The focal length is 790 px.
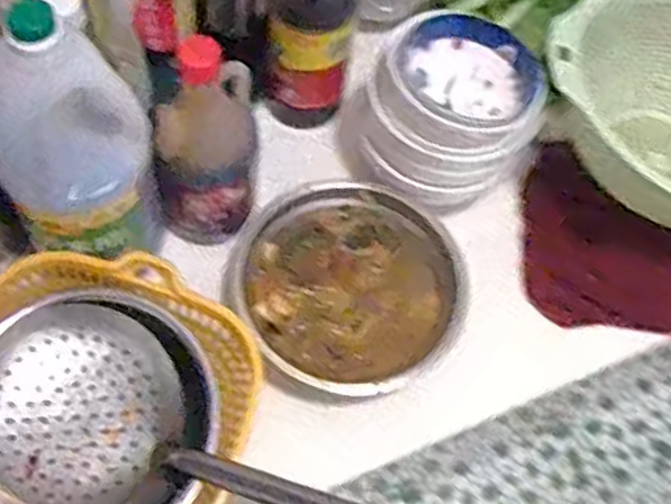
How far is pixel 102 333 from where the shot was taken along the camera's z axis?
616 mm

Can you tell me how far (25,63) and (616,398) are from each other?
4.690 ft

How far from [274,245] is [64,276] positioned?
0.591ft

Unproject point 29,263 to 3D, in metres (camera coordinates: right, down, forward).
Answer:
(-0.244, 0.010, 0.602)

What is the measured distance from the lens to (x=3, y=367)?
1.923 ft

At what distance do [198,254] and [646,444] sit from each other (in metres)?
1.201

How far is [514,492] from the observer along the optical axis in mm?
1535

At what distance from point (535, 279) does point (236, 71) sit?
36.1 cm

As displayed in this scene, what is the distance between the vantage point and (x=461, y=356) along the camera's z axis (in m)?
0.650

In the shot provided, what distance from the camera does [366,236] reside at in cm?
71.9

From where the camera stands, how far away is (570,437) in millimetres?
1596

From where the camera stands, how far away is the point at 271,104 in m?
0.790

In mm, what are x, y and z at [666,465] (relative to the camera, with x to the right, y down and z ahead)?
(603, 400, 1607)

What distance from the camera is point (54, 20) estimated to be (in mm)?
463

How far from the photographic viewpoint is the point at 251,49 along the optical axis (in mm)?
759

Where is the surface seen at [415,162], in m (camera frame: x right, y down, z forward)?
(0.065, -0.077, 0.714)

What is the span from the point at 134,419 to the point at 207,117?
0.794 feet
